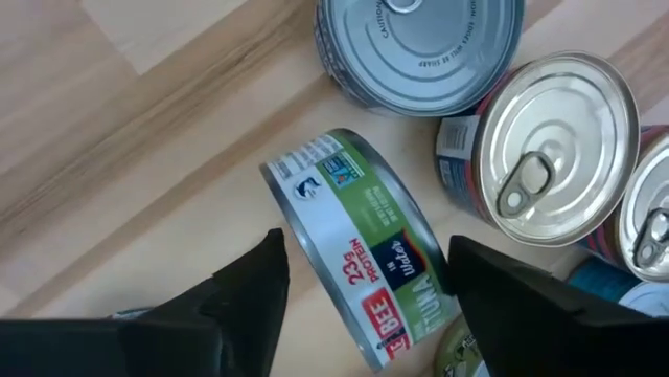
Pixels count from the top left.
What's the depth to the green-labelled tin near (350, 236) in m? Format: JSON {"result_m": 0.089}
Am I right that the gold-lidded tin near (553, 136) is closer to the camera than the spot at (628, 267), or not? Format: JSON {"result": true}
What's the range from the camera to the spot at (73, 111) in m? Format: JSON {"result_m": 0.135}
Find the real distance, not the image one, between the spot at (17, 131) and the gold-lidded tin near (553, 136). (Unit: m) Format: JSON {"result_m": 0.221}
